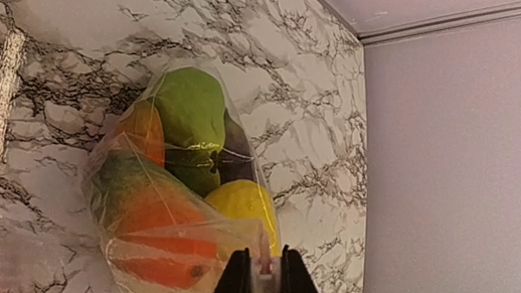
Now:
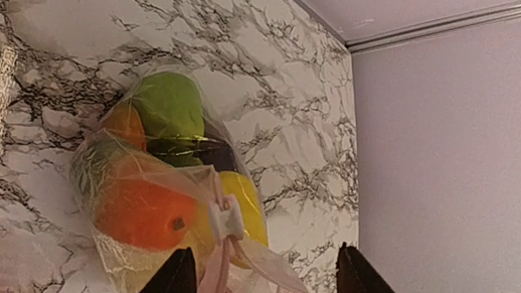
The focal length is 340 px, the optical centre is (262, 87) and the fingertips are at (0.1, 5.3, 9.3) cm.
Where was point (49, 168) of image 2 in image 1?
[52, 165]
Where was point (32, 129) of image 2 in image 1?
[34, 125]
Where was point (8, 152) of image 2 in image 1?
[9, 149]
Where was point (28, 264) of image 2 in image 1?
[29, 265]
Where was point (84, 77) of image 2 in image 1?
[90, 69]
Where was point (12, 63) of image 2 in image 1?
[13, 56]
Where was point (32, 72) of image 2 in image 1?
[34, 65]
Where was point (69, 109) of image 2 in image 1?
[73, 103]
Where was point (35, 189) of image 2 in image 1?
[37, 188]
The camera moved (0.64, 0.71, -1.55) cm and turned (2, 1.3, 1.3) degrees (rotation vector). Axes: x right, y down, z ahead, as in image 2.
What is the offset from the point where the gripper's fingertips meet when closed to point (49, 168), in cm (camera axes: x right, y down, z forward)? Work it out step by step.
Match in image 1: (52, 165)
Lens distortion: large, but it mostly cancels out here
With the camera's turn undone = (52, 165) rotated by (-2, -1.3, -1.3) degrees = (41, 184)
Disparity in y = 184 - 168 = 16 px
Pixels from centre = 184 - 87 = 97 px
Depth = (focal length * move down - pixels from centre * move ahead) / disparity = (340 * 0.71 - 97 * (-1.55)) / 16 = (241.4 - (-150.35)) / 16 = 391.75 / 16 = 24.5 cm
Right of the camera ≈ -18.1 cm
Down from the camera ≈ 6.9 cm
Offset = (right, down, depth) - fingertips = (-18.1, 6.9, 24.5) - (0.1, 5.3, 9.3) = (-18.2, 1.6, 15.2) cm
If I closed now, would that point be between the fingertips? no
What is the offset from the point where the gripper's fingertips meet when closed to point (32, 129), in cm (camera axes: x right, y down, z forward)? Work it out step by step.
Match in image 1: (34, 125)
Lens distortion: large, but it mostly cancels out here
With the camera's turn undone = (34, 125) rotated by (-2, -1.3, -1.3) degrees = (23, 143)
Disparity in y = 143 - 129 = 14 px
Pixels from centre = 143 - 87 = 56 px
Depth = (focal length * move down - pixels from centre * move ahead) / disparity = (340 * 0.71 - 56 * (-1.55)) / 14 = (241.4 - (-86.8)) / 14 = 328.2 / 14 = 23.4 cm
Right of the camera ≈ -18.9 cm
Down from the camera ≈ 3.4 cm
Offset = (right, down, depth) - fingertips = (-18.9, 3.4, 23.4) - (0.1, 5.3, 9.3) = (-19.0, -1.9, 14.1) cm
If I closed now, would that point be between the fingertips? no
